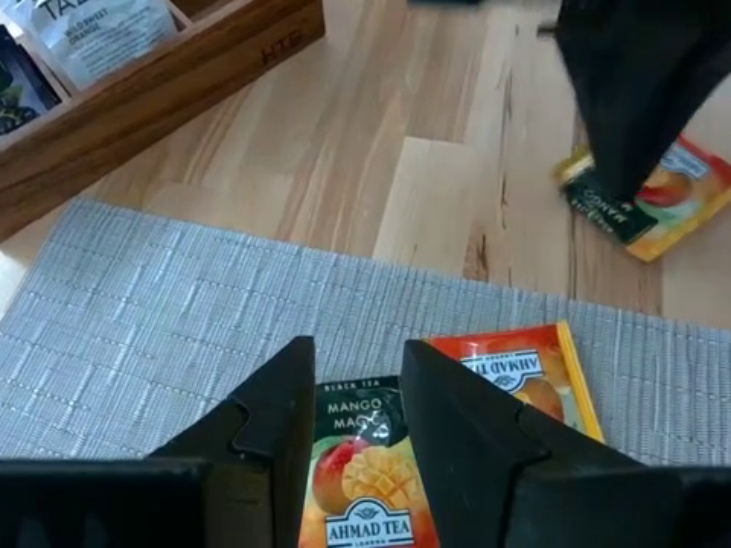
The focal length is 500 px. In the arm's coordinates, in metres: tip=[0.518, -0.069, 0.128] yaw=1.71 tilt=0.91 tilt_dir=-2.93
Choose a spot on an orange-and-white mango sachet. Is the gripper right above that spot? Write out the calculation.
Orange-and-white mango sachet: pixel (358, 480)
Spot straight below the gripper: (373, 464)
Gap right in the picture: about -0.006 m
Gap up in the picture: about -0.006 m
Picture right, in the arm's axes = (cos(yaw), sin(yaw)) = (cos(1.71), sin(1.71)) = (-0.139, 0.990)
Picture up, in the arm's axes = (-sin(yaw), cos(yaw)) = (-0.990, -0.139)
Move = gap right * picture right + gap up * picture up = -0.006 * (-0.139, 0.990) + (-0.006) * (-0.990, -0.139) = (0.007, -0.005) m
Target = tip + move = (0.518, -0.069) + (0.007, -0.005) = (0.525, -0.074) m
Distance to move = sqrt(0.007^2 + (-0.005)^2) = 0.009 m
Lined up (within 0.02 m)? 0.009 < 0.02, so yes
